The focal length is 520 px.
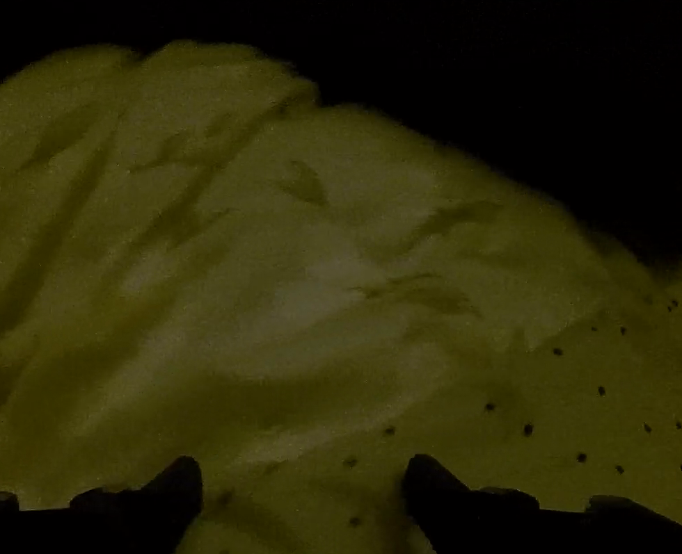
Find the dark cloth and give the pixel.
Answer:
(495,76)

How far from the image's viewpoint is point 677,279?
0.774ft

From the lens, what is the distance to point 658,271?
0.787 feet

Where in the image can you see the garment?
(529,76)

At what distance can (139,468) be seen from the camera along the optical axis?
0.15 meters

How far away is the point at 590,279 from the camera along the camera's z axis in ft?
0.73

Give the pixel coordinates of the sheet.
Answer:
(161, 300)

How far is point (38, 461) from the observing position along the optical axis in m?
0.14
